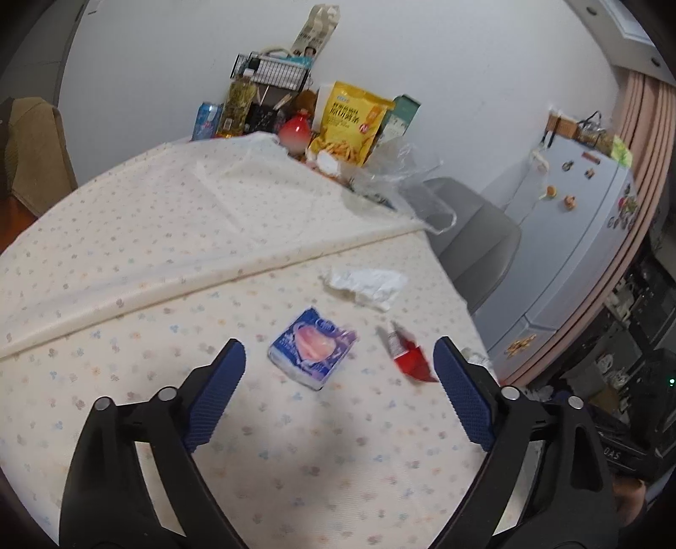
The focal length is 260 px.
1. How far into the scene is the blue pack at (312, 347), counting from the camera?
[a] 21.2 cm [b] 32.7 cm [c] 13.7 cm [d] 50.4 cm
a
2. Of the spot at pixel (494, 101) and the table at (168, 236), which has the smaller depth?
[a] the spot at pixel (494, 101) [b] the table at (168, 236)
b
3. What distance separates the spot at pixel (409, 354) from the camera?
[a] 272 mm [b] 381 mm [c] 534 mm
a
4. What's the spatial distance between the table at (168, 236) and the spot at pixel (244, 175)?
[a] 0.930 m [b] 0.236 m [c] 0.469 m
b
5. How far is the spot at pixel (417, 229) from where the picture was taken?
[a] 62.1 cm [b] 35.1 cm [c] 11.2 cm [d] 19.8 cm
a
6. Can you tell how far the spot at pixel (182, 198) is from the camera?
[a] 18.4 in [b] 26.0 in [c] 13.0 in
c
